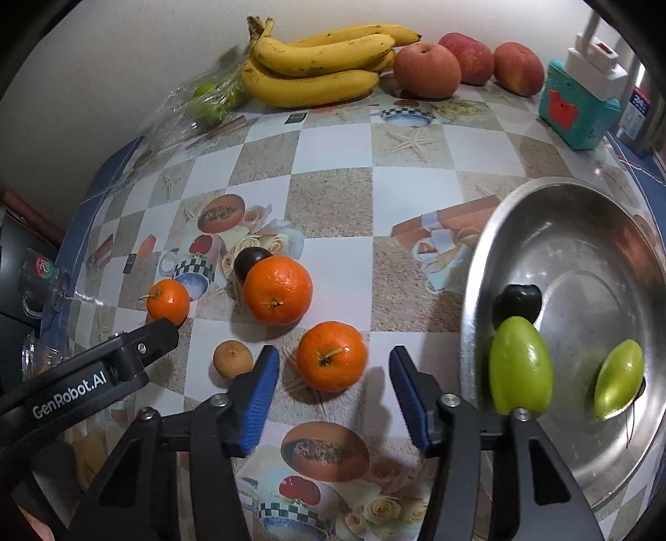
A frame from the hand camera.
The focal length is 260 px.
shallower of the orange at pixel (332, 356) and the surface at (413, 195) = the orange at pixel (332, 356)
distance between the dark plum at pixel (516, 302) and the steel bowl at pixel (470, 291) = 3.5cm
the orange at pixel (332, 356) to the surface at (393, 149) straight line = 16.8cm
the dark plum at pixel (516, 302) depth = 11.2cm
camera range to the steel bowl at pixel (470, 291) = 10.9cm
